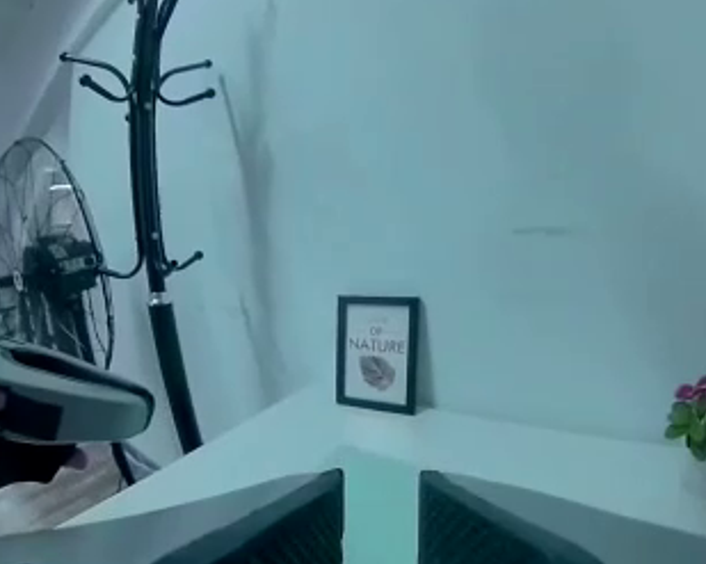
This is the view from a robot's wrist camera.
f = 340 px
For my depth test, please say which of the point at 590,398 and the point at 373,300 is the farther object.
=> I'd go with the point at 373,300.
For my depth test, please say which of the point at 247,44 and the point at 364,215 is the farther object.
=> I'd go with the point at 247,44.
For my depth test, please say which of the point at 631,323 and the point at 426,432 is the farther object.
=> I'd go with the point at 426,432.
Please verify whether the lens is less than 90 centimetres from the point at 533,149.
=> Yes.
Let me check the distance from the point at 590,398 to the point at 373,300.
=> About 38.7 centimetres apart.
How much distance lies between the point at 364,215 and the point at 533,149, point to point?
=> The distance is about 29.8 centimetres.
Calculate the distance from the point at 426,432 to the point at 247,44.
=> They're about 90.1 centimetres apart.
